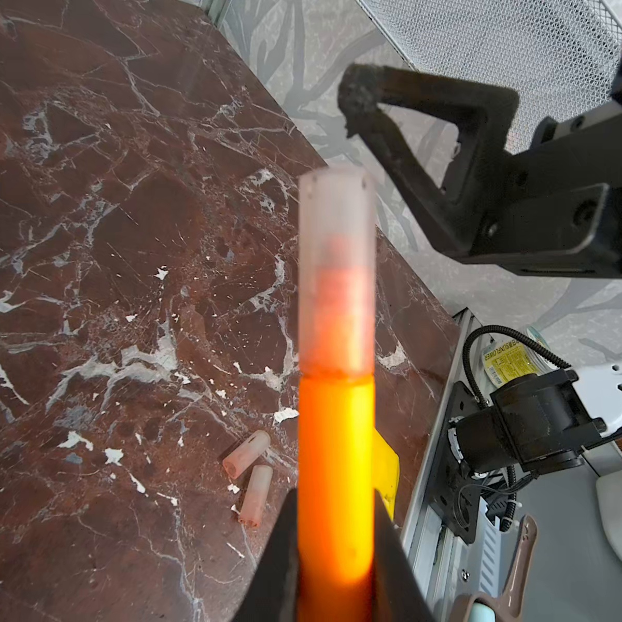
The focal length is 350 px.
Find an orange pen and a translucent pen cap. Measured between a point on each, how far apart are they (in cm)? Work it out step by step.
Orange pen: pixel (336, 493), depth ≈ 6.1 cm
Translucent pen cap: pixel (336, 191), depth ≈ 6.0 cm
Difference in the image plane ≈ 4.9 cm
Depth difference = 6.1 - 6.0 = 0.1 cm
Total distance = sqrt(difference in the image plane^2 + depth difference^2) = sqrt(4.9^2 + 0.1^2) = 4.9 cm
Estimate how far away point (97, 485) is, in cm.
20.5
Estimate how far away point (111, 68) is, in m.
0.389
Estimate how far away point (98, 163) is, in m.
0.317
